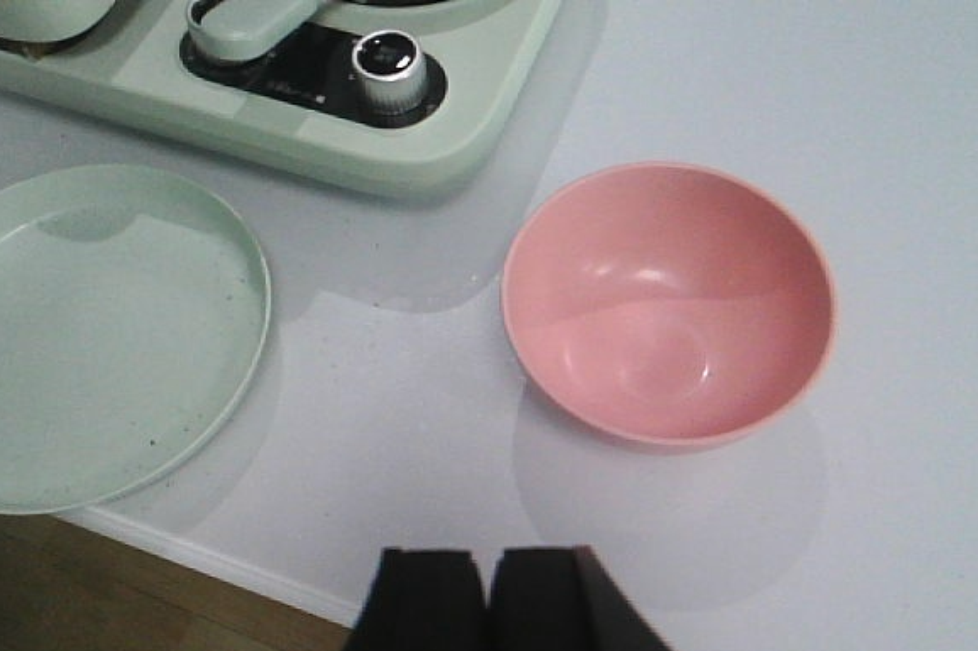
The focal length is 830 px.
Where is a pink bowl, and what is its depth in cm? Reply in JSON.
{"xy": [670, 296], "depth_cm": 39.2}
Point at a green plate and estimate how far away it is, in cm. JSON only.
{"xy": [102, 291], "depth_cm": 41.6}
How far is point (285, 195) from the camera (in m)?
0.442
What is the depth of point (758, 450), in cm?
37.4
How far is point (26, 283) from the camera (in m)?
0.420
